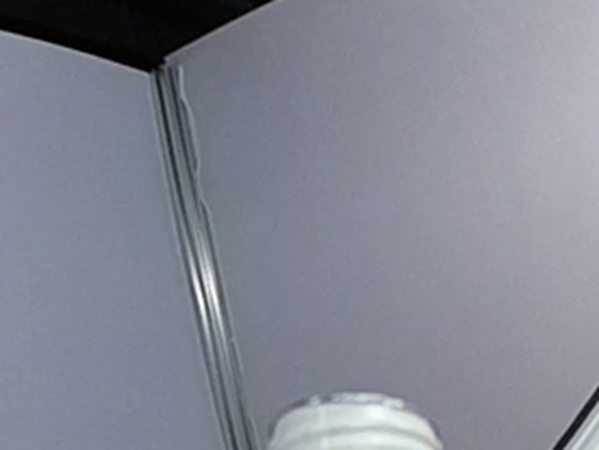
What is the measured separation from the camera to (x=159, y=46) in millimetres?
3709

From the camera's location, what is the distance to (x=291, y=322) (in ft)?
3.24

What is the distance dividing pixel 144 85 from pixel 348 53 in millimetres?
341

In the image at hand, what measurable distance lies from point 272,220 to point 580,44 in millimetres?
471

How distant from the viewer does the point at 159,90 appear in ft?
3.77

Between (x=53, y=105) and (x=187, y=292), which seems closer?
(x=53, y=105)

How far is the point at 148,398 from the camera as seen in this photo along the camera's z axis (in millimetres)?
909

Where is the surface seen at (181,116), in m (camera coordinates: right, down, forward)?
(-0.181, -0.169, 1.113)

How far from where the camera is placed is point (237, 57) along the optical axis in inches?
42.35

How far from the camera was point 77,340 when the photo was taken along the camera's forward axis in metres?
0.85

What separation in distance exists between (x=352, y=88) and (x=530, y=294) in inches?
14.13

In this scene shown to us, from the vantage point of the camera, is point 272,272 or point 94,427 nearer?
point 94,427

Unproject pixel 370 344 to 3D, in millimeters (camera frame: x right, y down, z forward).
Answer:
(90, 151, 918)

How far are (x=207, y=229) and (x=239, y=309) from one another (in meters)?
0.13

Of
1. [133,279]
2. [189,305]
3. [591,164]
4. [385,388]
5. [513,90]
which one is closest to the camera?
[591,164]

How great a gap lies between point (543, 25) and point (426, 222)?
0.28 m

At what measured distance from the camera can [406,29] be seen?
3.032 ft

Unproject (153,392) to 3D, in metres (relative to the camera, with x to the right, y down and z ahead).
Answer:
(-0.192, 0.213, 0.919)

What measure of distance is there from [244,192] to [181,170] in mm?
112

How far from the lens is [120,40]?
3.58m

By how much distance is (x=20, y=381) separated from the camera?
0.76m

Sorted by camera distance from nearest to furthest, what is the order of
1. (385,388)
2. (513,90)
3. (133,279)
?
(513,90) < (385,388) < (133,279)

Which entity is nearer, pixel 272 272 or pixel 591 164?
pixel 591 164
